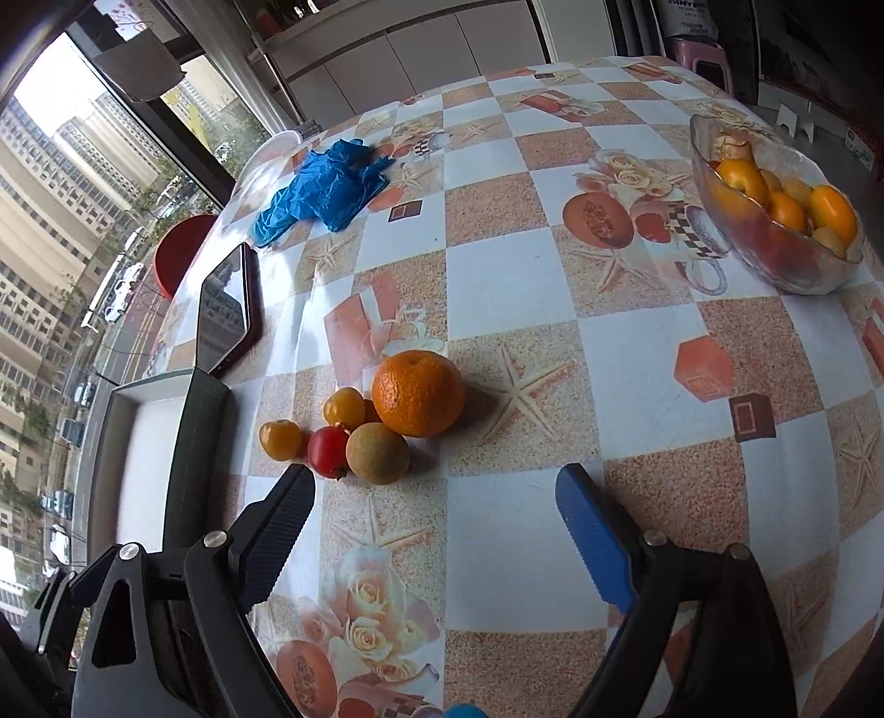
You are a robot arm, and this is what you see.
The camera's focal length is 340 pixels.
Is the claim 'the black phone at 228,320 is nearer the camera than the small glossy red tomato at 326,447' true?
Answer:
No.
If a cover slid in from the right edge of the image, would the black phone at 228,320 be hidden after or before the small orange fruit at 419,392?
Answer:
After.
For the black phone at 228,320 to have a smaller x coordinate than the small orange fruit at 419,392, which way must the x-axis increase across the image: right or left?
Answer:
Right.
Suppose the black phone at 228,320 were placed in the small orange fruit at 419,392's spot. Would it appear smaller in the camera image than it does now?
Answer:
No.
